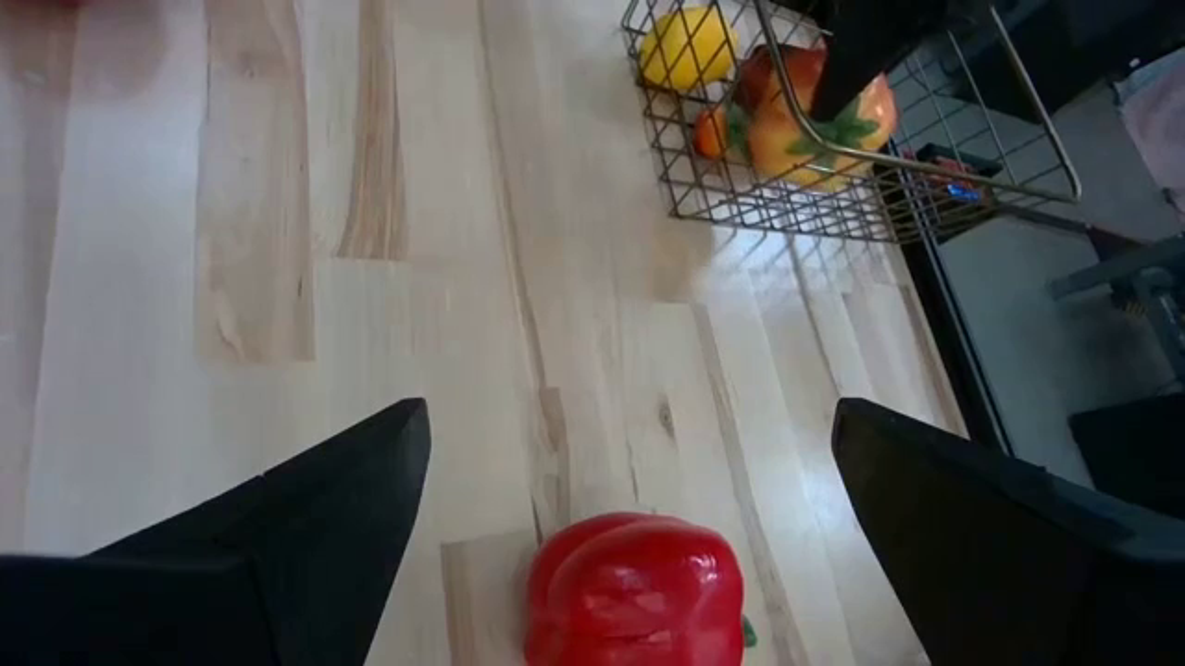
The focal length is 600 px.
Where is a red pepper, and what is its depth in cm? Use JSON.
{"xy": [634, 592], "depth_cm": 21.0}
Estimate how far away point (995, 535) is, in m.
0.076
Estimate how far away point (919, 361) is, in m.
0.456
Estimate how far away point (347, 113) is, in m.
0.296
